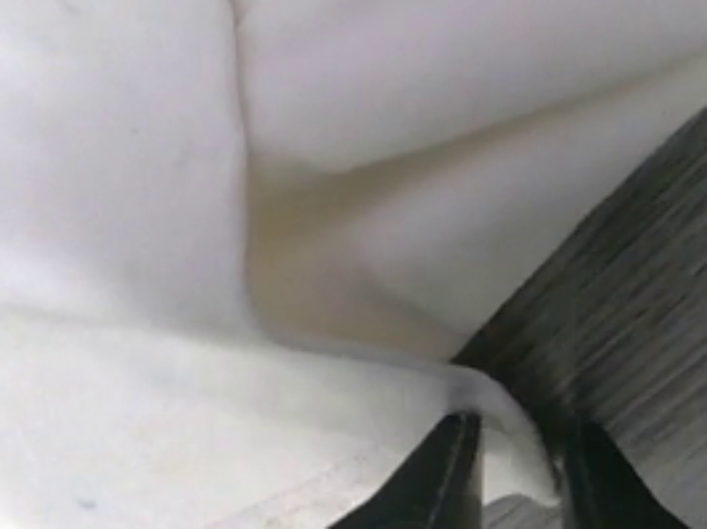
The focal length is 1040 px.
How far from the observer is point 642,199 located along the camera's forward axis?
0.123 m

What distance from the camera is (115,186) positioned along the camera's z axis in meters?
0.140

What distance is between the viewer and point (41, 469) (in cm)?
17.8

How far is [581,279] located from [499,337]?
0.052 ft

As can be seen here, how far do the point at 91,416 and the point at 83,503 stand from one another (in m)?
0.021

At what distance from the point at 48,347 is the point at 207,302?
3.1cm

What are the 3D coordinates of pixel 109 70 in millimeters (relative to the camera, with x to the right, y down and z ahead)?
(-28, -23, 132)

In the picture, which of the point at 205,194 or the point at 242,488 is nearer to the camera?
the point at 205,194

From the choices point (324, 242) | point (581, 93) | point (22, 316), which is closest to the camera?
point (581, 93)

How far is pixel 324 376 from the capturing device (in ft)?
0.478

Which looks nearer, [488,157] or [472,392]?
[488,157]

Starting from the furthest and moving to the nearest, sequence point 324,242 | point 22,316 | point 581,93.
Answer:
1. point 22,316
2. point 324,242
3. point 581,93

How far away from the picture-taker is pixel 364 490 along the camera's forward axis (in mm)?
156

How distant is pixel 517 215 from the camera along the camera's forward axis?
0.121 meters

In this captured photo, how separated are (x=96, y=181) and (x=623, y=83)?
0.229ft

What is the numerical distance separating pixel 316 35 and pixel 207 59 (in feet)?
0.048

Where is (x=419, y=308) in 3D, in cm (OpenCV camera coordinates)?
(0.9, 0.6, 13.3)

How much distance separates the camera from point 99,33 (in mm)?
131

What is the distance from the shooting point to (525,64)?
109 mm

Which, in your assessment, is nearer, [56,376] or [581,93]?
[581,93]

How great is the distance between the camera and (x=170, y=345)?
15.2 cm

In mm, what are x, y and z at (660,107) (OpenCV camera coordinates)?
(32, -17, 107)

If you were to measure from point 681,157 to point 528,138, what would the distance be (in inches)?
0.77
